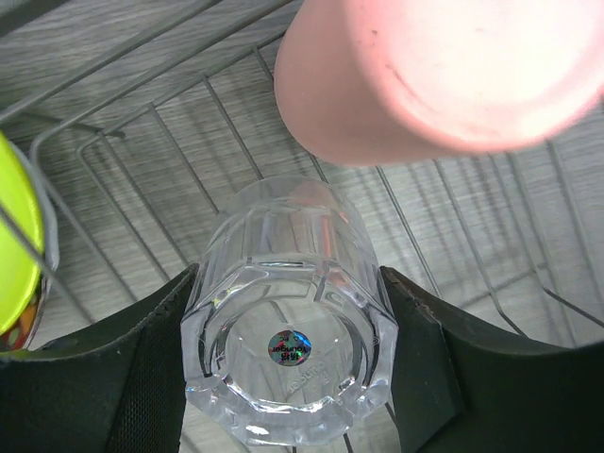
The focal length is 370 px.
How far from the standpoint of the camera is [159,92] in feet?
0.673

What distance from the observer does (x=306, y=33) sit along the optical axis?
105 mm

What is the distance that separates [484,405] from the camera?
63mm

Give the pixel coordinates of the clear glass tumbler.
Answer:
[288, 350]

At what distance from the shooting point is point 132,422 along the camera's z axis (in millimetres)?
75

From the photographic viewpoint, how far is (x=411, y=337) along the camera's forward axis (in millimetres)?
98

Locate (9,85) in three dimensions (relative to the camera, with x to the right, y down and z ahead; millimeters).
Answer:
(-158, -77, 198)

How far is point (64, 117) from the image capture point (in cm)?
20.4

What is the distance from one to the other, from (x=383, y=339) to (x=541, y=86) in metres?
0.072

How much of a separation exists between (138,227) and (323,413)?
0.164m

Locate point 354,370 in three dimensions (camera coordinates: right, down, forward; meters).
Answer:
(0.015, 0.042, 0.108)

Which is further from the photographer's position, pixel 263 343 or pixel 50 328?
pixel 50 328

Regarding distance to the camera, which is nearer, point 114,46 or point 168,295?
point 168,295

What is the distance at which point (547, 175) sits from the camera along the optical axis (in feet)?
0.776

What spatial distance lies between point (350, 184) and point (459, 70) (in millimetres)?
158

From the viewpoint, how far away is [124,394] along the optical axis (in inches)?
2.80

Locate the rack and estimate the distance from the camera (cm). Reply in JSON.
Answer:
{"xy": [398, 209], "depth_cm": 23.2}

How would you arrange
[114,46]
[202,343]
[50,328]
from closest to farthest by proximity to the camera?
[202,343], [114,46], [50,328]

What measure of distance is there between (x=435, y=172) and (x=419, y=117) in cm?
16.9
